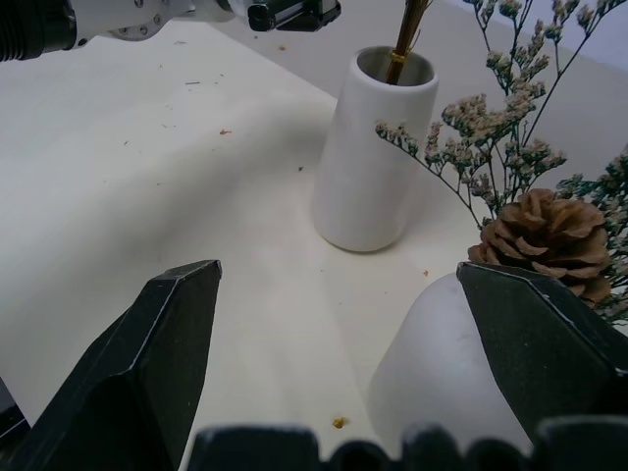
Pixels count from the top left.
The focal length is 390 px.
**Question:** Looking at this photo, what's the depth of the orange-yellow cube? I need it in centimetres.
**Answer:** No orange-yellow cube in view, so I can't say.

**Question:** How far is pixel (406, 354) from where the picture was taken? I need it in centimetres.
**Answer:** 17 cm from the camera.

